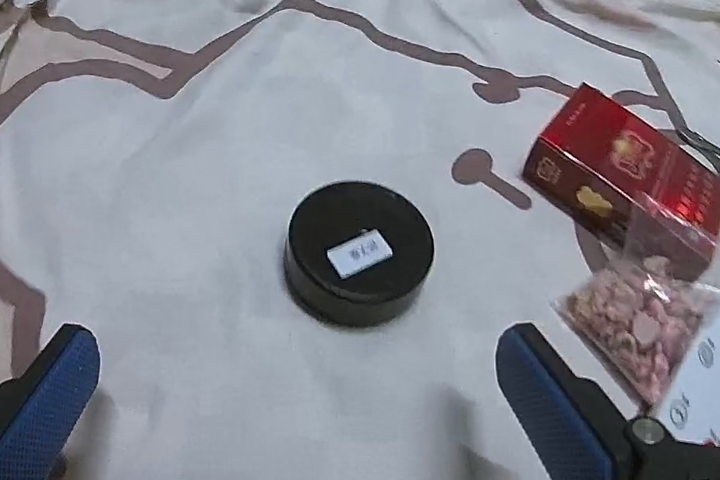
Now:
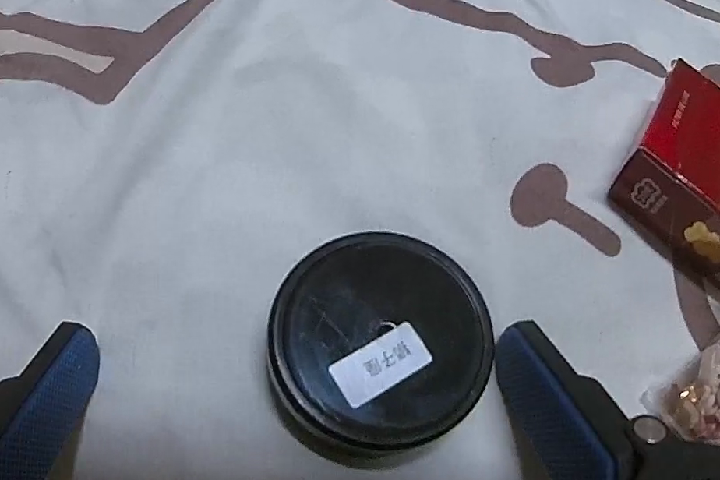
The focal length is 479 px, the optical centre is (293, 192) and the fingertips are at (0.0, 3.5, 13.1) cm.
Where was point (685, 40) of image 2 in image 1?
[603, 73]
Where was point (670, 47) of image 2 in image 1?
[586, 77]
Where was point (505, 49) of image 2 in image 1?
[454, 77]
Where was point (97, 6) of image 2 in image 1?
[159, 31]
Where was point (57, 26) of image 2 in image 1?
[128, 41]
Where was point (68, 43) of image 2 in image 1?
[137, 55]
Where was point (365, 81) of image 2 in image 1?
[353, 92]
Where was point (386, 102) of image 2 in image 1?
[367, 105]
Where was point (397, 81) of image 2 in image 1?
[375, 93]
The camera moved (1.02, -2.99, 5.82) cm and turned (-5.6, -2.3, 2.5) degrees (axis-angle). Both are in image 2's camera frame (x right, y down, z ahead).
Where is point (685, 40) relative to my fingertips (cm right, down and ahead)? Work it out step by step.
In image 1: (603, 73)
Lens distortion: too large to triangulate
Depth ≈ 14.3 cm
Right of the camera ≈ 16.5 cm
Down from the camera ≈ -6.4 cm
From the fingertips = (right, down, depth) − fingertips = (16.5, -6.4, 14.3) − (0.0, 3.5, 13.1) = (16.5, -9.9, 1.2) cm
Between the fingers? no
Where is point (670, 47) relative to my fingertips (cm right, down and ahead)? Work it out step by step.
In image 1: (586, 77)
Lens distortion: too large to triangulate
Depth ≈ 14.2 cm
Right of the camera ≈ 15.2 cm
Down from the camera ≈ -5.9 cm
From the fingertips = (right, down, depth) − fingertips = (15.2, -5.9, 14.2) − (0.0, 3.5, 13.1) = (15.2, -9.4, 1.1) cm
Between the fingers? no
